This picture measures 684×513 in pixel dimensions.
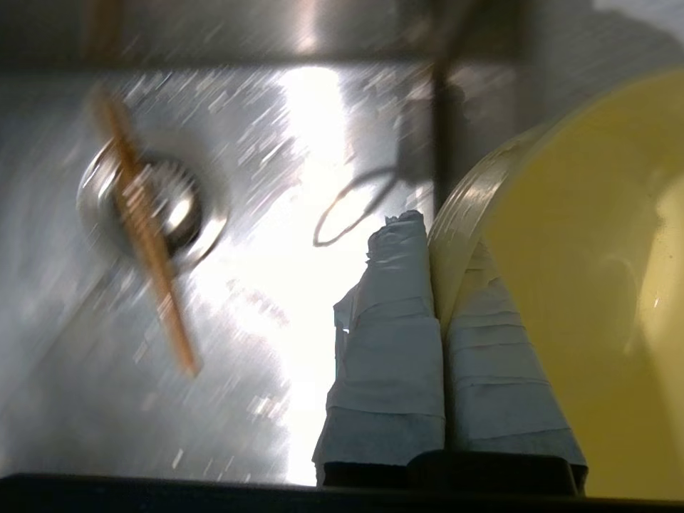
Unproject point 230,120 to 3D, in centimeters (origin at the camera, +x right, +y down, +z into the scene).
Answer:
(-9.2, -11.3, 39.2)

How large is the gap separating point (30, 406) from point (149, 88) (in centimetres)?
31.0

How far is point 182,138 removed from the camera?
398 millimetres

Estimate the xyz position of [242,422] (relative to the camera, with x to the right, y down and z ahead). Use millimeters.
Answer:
(-91, 154, 434)

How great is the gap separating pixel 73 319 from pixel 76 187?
0.119m

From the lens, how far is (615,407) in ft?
0.546

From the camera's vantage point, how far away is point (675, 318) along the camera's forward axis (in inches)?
6.75

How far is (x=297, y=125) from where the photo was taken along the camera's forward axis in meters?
0.389

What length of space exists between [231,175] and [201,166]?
1.02 inches

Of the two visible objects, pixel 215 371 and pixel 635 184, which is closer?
pixel 635 184

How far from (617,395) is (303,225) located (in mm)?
285

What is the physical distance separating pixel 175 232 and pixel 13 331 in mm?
176

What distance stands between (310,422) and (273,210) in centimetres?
19.4

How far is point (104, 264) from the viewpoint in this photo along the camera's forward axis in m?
0.423

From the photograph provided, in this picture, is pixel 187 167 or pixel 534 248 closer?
pixel 534 248

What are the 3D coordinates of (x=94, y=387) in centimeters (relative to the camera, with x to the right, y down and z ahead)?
(-22.6, 12.1, 44.3)

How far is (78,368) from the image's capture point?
1.447ft

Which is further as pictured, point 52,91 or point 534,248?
point 52,91

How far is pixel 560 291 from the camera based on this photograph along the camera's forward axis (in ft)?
0.564

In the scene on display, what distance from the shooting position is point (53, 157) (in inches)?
16.02

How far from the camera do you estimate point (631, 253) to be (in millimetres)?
172
